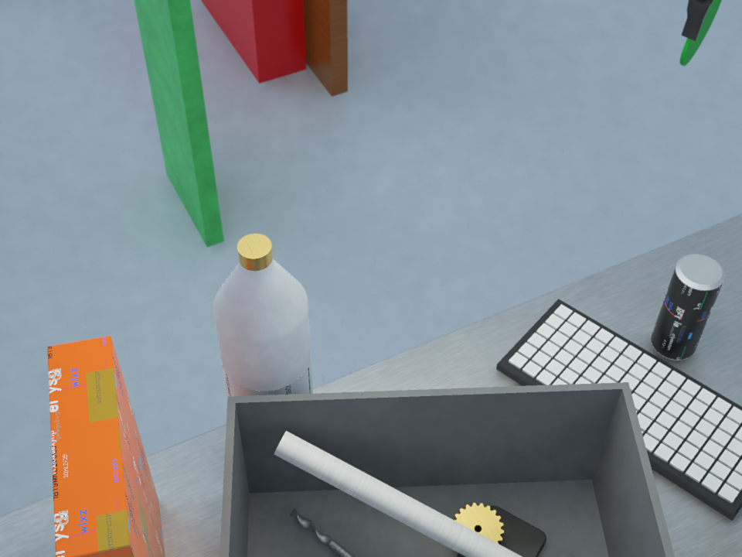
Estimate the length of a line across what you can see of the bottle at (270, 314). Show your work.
Real size ≈ 8.5 cm
Edges: (214, 317), (308, 312)
Size in pixels = √((308 − 214)² + (317 − 312)²) = 94 px
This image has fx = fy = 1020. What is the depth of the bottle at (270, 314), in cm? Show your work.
Depth = focal length × real size ÷ size in pixels = 1020 × 8.5 ÷ 94 = 92.2 cm
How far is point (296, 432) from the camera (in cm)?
99.7
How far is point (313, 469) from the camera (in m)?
0.956
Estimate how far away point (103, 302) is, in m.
2.257
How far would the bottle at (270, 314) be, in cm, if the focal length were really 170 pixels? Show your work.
Depth = focal length × real size ÷ size in pixels = 170 × 8.5 ÷ 94 = 15.4 cm
